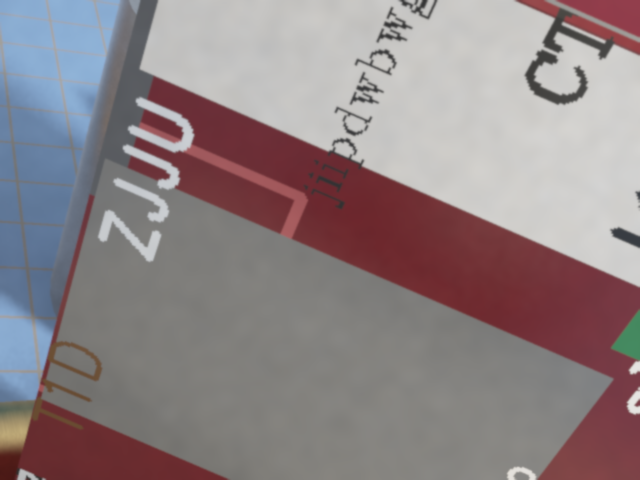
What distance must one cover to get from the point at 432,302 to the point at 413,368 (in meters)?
0.013

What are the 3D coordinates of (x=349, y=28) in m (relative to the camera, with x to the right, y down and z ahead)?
(0.003, -0.025, 0.125)

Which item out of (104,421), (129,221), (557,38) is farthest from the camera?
(104,421)

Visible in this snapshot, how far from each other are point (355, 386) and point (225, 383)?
0.020 metres

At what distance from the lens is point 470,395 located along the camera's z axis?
6.03 inches

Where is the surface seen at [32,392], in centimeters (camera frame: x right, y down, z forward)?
(-8.0, 4.2, 29.7)

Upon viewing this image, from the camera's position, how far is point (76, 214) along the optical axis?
30.0cm

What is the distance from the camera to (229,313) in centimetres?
15.5

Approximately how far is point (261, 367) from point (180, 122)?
4.1cm

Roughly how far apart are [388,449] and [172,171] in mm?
55

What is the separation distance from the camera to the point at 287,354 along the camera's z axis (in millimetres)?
157

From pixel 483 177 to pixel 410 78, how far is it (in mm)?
16

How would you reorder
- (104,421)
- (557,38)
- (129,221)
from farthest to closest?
(104,421) → (129,221) → (557,38)

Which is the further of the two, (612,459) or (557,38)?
(612,459)

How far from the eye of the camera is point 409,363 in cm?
15.2

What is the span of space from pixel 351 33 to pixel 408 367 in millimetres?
51

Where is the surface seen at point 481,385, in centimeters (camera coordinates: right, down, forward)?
(2.3, 2.1, 15.2)

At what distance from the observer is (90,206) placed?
0.490 ft

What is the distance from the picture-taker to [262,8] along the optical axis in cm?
12.6

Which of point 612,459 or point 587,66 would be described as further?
point 612,459

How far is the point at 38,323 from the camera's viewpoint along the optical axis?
316 millimetres

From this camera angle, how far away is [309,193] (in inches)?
5.50

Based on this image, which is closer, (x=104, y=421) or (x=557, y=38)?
(x=557, y=38)
